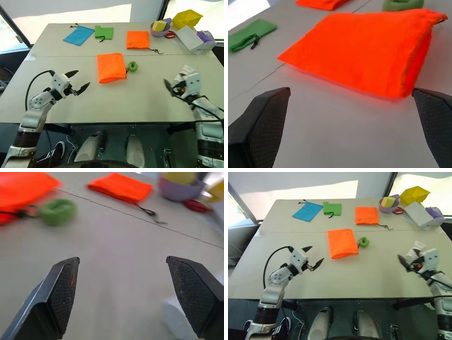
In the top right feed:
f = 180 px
1. How far into the scene is the pouch located at (368, 52), counting from the camera? Tell me briefly.
Roughly 0.211 meters from the viewpoint.
2. From the camera, how far is the point at (446, 146)? Tell me briefly.
The depth is 0.075 meters.
3. Measure how much further back the point at (267, 76) is relative to the point at (398, 105). Tell me briefly.
Roughly 0.114 meters.
4. how far apart the pouch located at (368, 52) and the point at (398, 105)
Tell me briefly.
About 0.071 meters apart.
5. Does the point at (284, 83) or the point at (342, 86) sit farther from the camera? Tell me briefly.
The point at (284, 83), by depth.
6. I want to know how far the point at (440, 132) is from the camera. Tell me briefly.
Roughly 0.079 meters from the viewpoint.
7. please estimate depth for the point at (232, 31)
Tell me briefly.
The point at (232, 31) sits about 0.551 meters away.
8. The point at (342, 86) and the point at (267, 76): distance? Tell me briefly.
I'd say 0.140 meters.
